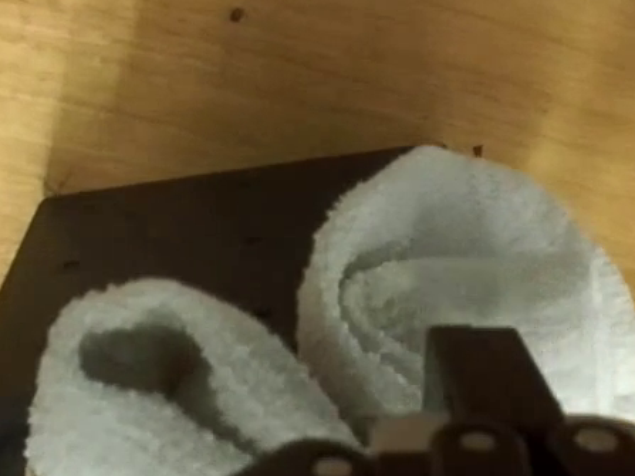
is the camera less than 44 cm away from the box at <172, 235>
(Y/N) Y.
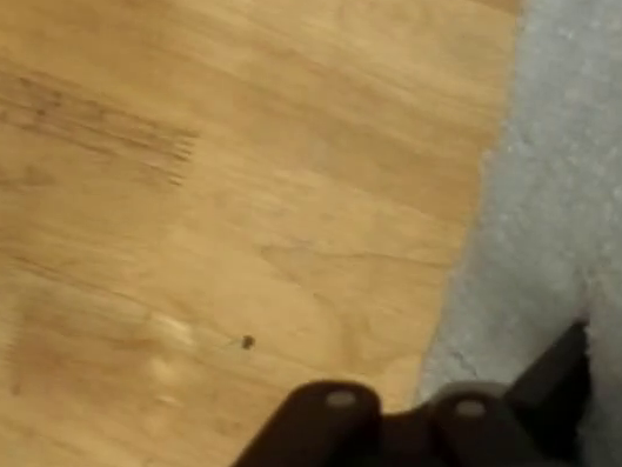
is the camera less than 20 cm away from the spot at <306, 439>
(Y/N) Y.
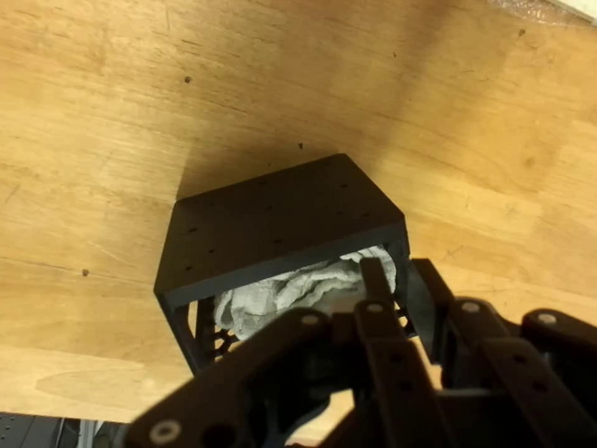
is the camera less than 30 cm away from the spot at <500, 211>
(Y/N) N.
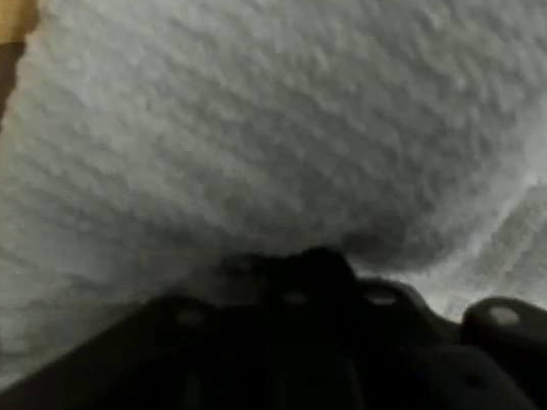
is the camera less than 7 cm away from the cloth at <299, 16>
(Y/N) N.
